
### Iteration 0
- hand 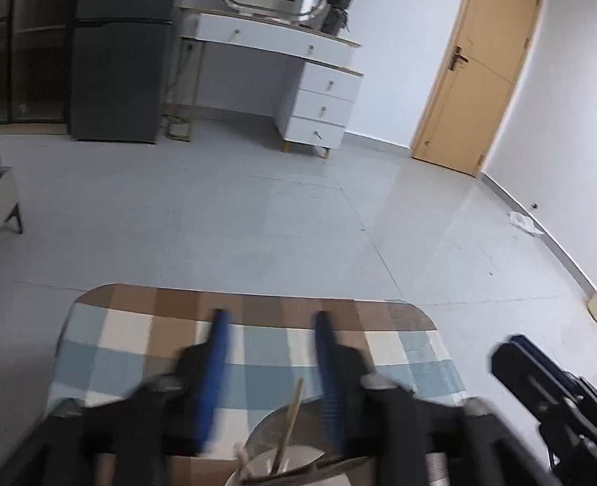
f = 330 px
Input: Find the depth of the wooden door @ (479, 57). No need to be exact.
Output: approx. 2.1 m
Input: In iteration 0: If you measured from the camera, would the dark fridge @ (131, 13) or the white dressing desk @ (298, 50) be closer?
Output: the dark fridge
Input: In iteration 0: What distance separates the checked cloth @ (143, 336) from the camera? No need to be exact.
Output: approx. 0.4 m

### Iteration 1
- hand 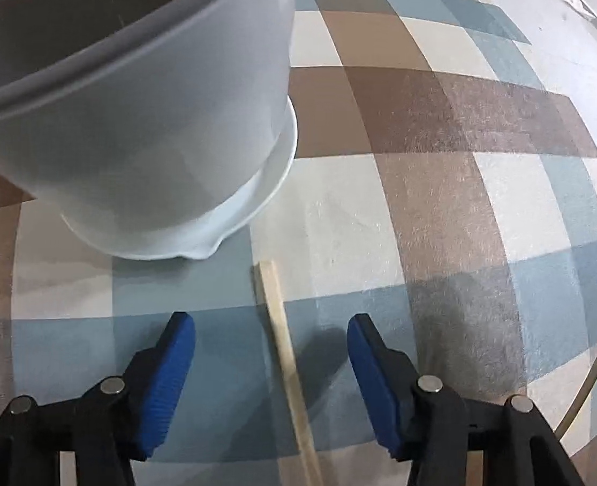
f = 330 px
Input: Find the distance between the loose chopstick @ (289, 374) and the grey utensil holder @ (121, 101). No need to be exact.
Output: approx. 0.1 m
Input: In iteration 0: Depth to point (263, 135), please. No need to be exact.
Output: approx. 2.0 m
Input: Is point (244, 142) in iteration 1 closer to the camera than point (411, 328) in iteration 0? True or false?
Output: true
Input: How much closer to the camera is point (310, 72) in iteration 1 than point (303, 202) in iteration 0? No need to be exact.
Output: 1.3 m
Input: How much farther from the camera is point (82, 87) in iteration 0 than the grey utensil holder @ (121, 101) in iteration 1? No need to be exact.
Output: 1.2 m
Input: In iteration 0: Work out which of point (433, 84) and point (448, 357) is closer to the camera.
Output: point (448, 357)
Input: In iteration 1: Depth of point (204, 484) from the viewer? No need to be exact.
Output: approx. 0.1 m
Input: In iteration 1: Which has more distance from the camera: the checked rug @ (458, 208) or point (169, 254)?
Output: the checked rug @ (458, 208)
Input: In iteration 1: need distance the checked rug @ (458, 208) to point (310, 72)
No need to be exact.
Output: approx. 0.1 m
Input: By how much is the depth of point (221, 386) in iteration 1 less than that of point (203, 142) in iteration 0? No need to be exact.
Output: 1.6 m
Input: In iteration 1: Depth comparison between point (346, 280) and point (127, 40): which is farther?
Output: point (346, 280)
